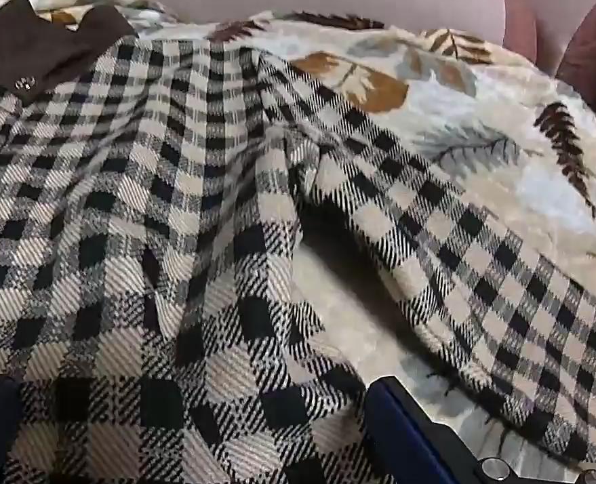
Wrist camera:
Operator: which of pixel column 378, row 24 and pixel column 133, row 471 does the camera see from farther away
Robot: pixel column 378, row 24
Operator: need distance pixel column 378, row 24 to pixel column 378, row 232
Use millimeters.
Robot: 436
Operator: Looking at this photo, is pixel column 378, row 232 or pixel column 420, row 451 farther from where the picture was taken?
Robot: pixel column 378, row 232
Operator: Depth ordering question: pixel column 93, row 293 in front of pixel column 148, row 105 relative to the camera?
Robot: yep
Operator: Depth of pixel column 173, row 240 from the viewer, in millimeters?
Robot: 170
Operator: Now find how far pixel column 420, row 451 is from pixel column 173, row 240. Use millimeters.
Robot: 127
